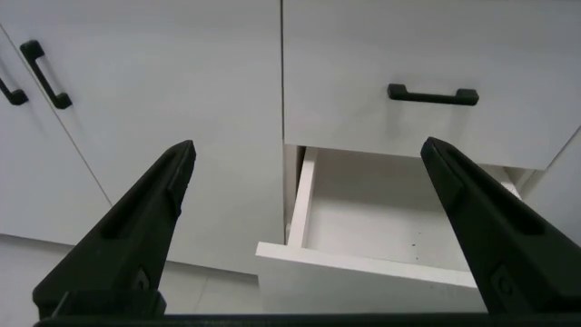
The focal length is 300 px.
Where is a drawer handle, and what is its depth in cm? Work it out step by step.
Position in the image: (467, 96)
Endpoints: (387, 91), (479, 98)
Size in pixels = √((479 - 387)² + (98 - 91)²) = 92 px
True size ≈ 10.7 cm
Depth = focal length · true size / size in pixels = 300 · 10.7 / 92 = 34.9 cm
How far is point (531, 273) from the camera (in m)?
0.07
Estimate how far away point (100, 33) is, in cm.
38.9
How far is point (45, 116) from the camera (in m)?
0.51
